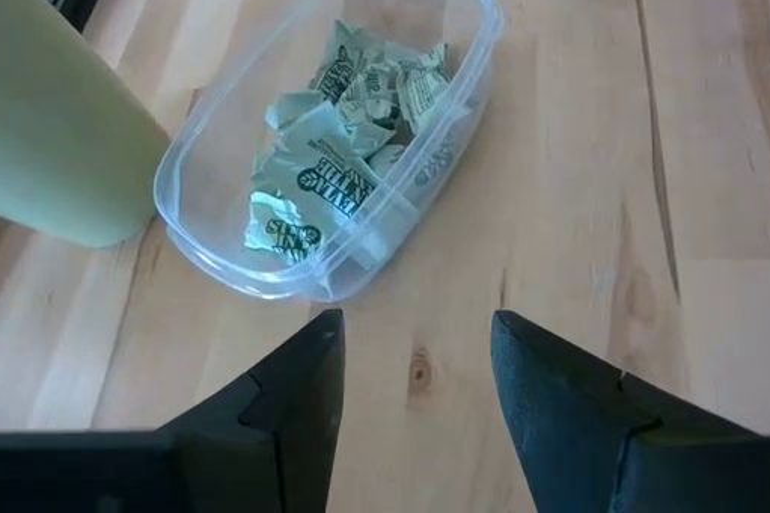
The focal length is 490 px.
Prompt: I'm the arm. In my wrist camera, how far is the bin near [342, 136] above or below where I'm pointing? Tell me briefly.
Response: Jog 3.2 centimetres up.

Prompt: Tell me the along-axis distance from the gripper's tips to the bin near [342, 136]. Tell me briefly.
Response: Close to 8.1 centimetres.

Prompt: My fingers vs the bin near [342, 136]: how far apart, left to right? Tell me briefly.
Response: About 2.2 centimetres left, I think.

